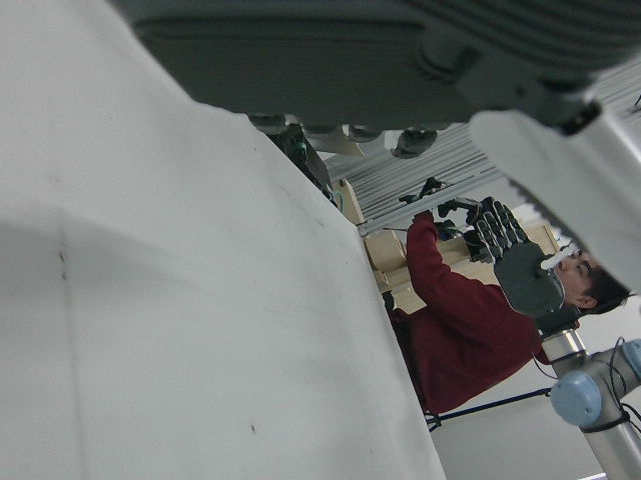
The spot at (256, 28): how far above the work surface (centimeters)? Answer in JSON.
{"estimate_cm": 22.1}

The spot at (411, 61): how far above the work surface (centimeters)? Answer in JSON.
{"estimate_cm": 24.3}

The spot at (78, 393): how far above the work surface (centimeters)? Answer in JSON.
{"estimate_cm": 0.0}

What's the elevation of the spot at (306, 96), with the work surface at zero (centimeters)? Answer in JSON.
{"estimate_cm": 22.2}

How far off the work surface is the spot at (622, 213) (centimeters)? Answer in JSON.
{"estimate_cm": 27.5}

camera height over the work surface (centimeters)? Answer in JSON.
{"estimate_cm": 23.5}

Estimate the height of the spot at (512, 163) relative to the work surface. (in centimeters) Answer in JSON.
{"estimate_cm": 25.6}

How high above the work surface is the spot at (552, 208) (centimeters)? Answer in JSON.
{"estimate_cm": 26.2}

